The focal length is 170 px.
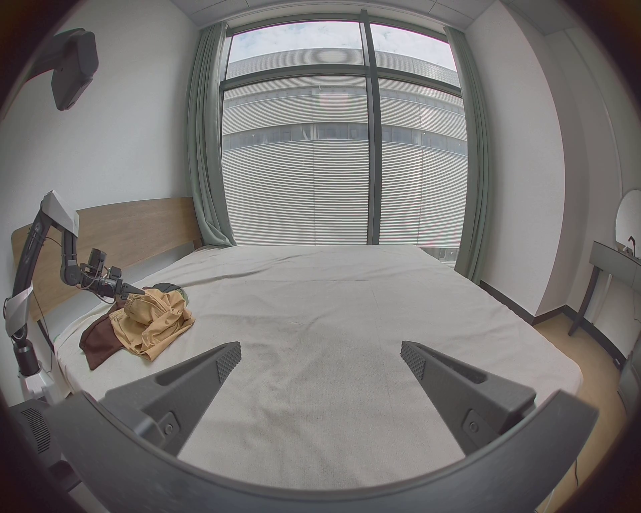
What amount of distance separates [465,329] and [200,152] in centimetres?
199.1

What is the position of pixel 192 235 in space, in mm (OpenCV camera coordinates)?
(-1154, -187, 1339)

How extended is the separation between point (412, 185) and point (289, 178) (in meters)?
1.073

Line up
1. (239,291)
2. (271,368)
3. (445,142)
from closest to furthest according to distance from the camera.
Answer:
(271,368) → (239,291) → (445,142)

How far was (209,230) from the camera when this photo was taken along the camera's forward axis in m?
1.341

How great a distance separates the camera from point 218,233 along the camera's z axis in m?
1.384

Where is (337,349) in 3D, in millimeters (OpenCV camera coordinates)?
(44, 239, 413)

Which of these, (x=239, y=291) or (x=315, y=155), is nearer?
(x=239, y=291)

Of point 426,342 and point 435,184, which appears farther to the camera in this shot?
point 435,184

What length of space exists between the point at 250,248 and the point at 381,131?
1.470 meters

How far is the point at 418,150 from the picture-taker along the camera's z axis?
1236 millimetres

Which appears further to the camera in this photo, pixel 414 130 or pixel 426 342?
pixel 414 130

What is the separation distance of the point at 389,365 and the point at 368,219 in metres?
1.294

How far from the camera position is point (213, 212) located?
1343 mm

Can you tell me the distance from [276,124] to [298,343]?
1650mm

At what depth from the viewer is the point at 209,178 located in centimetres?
124.7

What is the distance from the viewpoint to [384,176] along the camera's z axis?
1324 mm

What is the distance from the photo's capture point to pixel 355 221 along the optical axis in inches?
59.91

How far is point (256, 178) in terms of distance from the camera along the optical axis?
138.7cm

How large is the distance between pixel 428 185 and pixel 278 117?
1451 millimetres

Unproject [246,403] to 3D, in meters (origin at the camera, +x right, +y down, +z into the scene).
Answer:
(-0.149, 0.297, 0.266)

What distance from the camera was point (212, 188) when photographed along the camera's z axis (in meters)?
1.280

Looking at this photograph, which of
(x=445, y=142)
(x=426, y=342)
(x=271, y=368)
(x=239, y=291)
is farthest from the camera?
(x=445, y=142)
